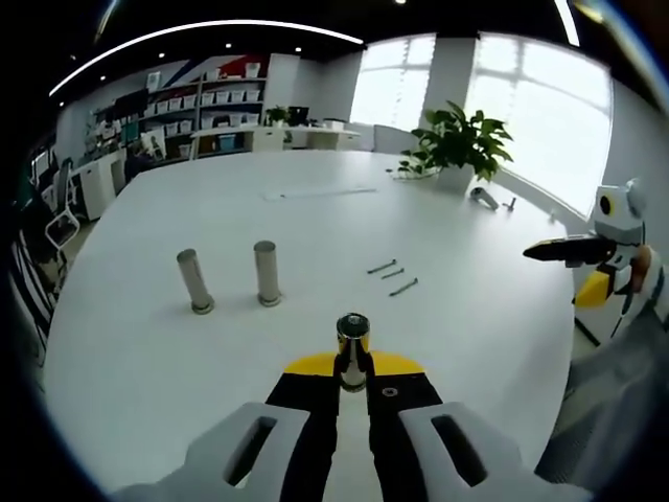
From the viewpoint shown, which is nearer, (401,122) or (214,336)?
(214,336)

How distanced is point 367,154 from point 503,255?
0.943 metres

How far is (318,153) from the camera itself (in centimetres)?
93.1

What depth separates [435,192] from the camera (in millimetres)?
684

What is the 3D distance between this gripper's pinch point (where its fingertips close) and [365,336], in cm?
3.7

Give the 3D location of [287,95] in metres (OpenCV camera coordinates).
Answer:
(-1.416, -3.717, 4.001)

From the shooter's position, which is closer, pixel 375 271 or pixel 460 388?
pixel 460 388

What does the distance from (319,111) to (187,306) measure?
5.621 meters

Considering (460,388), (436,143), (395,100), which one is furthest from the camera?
(395,100)

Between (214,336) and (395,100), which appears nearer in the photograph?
(214,336)

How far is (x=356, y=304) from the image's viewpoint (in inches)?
9.10

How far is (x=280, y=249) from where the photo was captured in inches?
11.43

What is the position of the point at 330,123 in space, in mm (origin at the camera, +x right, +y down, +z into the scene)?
(-317, -2279, 3321)

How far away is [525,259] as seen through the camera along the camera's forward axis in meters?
0.406

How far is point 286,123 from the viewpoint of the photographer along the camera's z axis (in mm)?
2922

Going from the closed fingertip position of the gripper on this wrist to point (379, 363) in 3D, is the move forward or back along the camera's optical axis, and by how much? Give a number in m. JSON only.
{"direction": "back", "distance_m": 0.026}

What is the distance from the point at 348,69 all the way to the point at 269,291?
5042mm

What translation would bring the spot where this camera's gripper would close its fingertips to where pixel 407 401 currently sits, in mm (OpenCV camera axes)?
(17, -8, -52)

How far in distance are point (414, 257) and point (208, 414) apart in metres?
0.318

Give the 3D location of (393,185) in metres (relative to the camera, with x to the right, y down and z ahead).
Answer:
(0.134, -0.216, 0.643)

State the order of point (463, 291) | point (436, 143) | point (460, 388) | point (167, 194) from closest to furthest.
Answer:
1. point (460, 388)
2. point (463, 291)
3. point (167, 194)
4. point (436, 143)

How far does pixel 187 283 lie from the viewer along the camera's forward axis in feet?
0.527

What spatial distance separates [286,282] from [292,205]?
216 mm

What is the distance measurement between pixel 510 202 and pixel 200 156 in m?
5.095

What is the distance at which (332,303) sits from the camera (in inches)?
8.94

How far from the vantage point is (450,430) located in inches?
1.87

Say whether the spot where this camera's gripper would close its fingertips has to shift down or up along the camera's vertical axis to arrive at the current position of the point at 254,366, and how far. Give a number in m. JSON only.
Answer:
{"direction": "down", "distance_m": 0.031}
